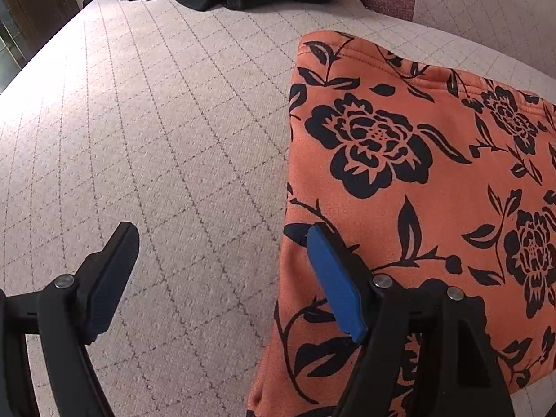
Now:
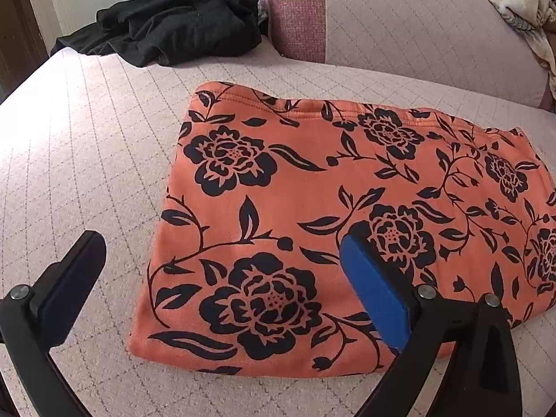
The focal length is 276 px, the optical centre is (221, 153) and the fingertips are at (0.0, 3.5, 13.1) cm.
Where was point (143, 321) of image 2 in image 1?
[277, 397]
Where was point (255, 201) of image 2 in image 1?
[415, 205]
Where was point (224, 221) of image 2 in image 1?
[379, 236]
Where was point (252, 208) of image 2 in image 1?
[413, 215]
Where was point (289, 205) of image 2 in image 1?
[449, 210]
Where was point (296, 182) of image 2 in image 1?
[450, 178]
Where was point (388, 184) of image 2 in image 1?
[522, 184]
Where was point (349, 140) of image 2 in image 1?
[483, 125]
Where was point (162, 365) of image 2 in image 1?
out of view
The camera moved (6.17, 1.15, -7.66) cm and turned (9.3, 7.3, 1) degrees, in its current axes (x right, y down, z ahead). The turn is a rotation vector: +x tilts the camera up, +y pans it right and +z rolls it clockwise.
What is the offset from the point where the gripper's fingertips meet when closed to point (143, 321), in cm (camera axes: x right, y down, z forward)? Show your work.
Match in image 1: (277, 397)
Lens distortion: too large to triangulate
Estimated depth ≈ 13.9 cm
Right of the camera ≈ -4.7 cm
Down from the camera ≈ 10.1 cm
From the fingertips = (right, down, depth) − fingertips = (-4.7, 10.1, 13.9) − (0.0, 3.5, 13.1) = (-4.7, 6.6, 0.8) cm
If I closed now, would that point be between the fingertips? no
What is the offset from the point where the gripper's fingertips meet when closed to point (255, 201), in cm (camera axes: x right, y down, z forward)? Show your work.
Match in image 1: (415, 205)
Lens distortion: too large to triangulate
Estimated depth ≈ 19.8 cm
Right of the camera = (x − centre x) × depth ÷ focal length = (255 − 221) × 19.8 ÷ 276 = 2.4 cm
Down from the camera = (y − centre y) × depth ÷ focal length = (201 − 153) × 19.8 ÷ 276 = 3.4 cm
From the fingertips = (right, down, depth) − fingertips = (2.4, 3.4, 19.8) − (0.0, 3.5, 13.1) = (2.4, -0.1, 6.7) cm
If I closed now, would that point be between the fingertips? no
